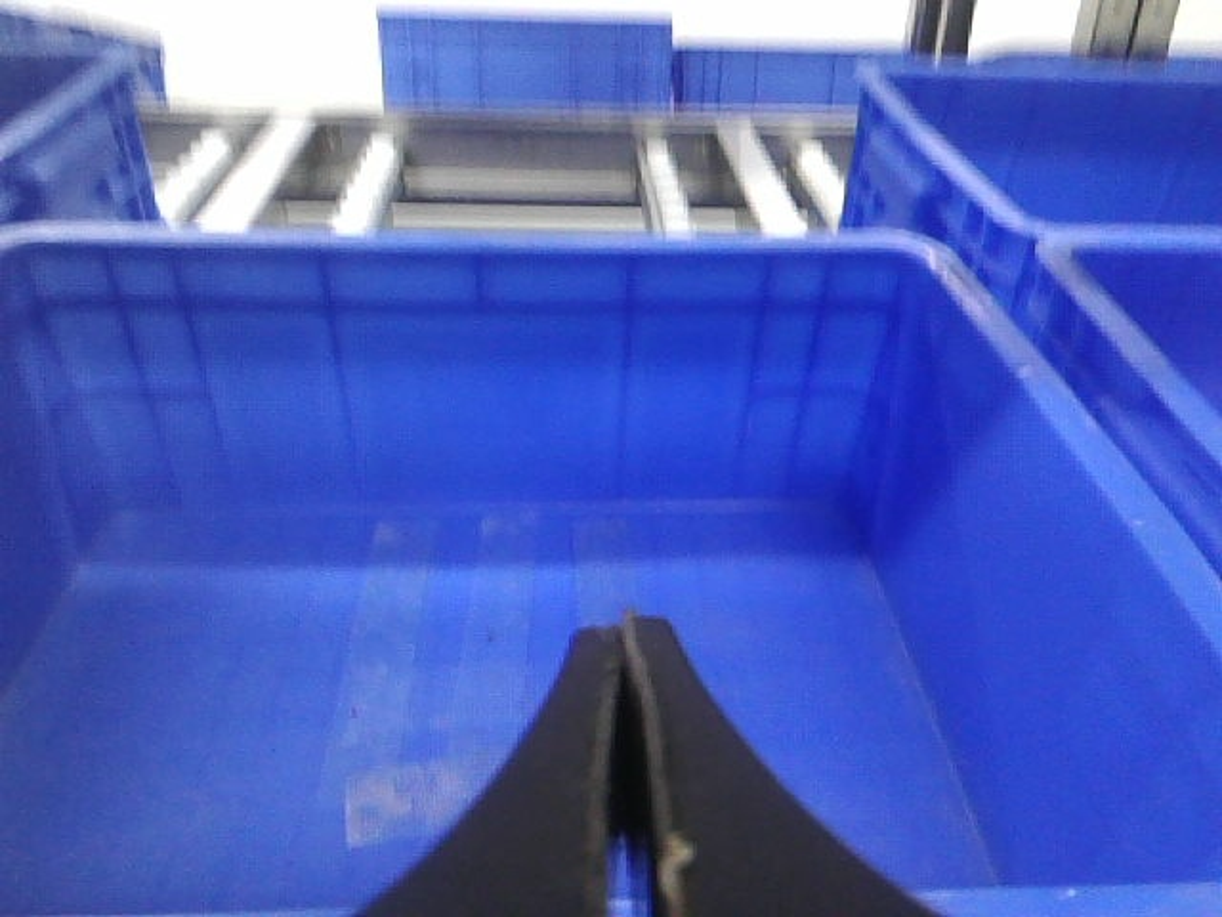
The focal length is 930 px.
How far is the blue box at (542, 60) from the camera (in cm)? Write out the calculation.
Physical size: about 32.7 cm
Endpoints: (382, 60), (669, 60)
Size in the image = 669 - 382 = 287 px
Distance from the camera = focal length * physical size / size in the image = 930 * 32.7 / 287 = 106.0 cm
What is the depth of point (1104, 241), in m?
0.421
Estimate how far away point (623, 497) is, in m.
0.487
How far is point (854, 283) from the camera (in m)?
0.419
